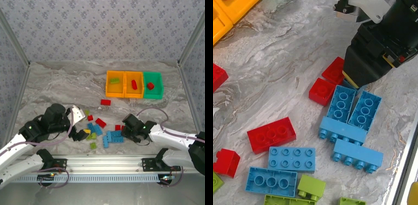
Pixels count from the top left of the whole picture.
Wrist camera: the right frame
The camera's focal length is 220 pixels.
Operator: Can you tell how far the loose bricks at (290, 158) is from the camera?
a: 284 millimeters
b: 191 millimeters
c: 128 millimeters
d: 86 millimeters
Robot: a
Operator: Please tell me the depth of the spot at (360, 172) as seen from the camera.
a: 459 millimeters
b: 198 millimeters
c: 302 millimeters
Robot: c
Operator: How far back from the lens is the spot at (351, 148)?
a: 286 millimeters
b: 628 millimeters
Robot: a
Operator: Find the distance between the spot at (351, 148) and the loose bricks at (290, 158).
a: 41 millimeters
b: 83 millimeters
c: 59 millimeters
d: 29 millimeters
Robot: b
Operator: In this photo, does the spot at (388, 159) lie less than 700 millimeters from the point the shot was taken from?
a: No
b: Yes
Robot: b
Operator: Of the two, the spot at (383, 27) and the spot at (273, 24), which is closest to the camera?
a: the spot at (383, 27)
b: the spot at (273, 24)
Robot: a
Operator: Checking: how far is the spot at (246, 188) from my camera right now?
a: 136 millimeters
b: 490 millimeters
c: 258 millimeters
d: 72 millimeters
Robot: c
Operator: What's the distance to the spot at (232, 163) from the camera position?
a: 575 millimeters
b: 833 millimeters
c: 396 millimeters
d: 273 millimeters
Robot: d
